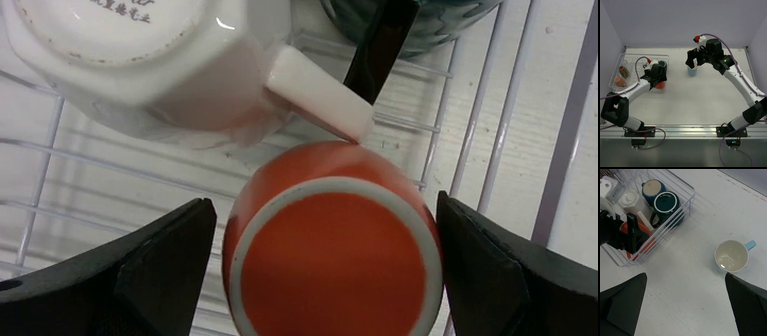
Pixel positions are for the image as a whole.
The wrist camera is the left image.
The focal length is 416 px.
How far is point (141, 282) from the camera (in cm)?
10.6
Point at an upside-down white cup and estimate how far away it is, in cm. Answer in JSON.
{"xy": [135, 12], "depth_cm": 9.6}
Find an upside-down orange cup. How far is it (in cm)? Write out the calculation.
Position in the image: (334, 282)
Endpoints: (230, 216), (435, 318)
Size in the image = sqrt((435 - 230)**2 + (318 - 216)**2) = 229 px
True size ~ 6.4 cm
Distance from the camera = focal length * true size / size in the image = 416 * 6.4 / 229 = 11.6 cm
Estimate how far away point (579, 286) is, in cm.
7.3
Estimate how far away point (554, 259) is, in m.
0.091
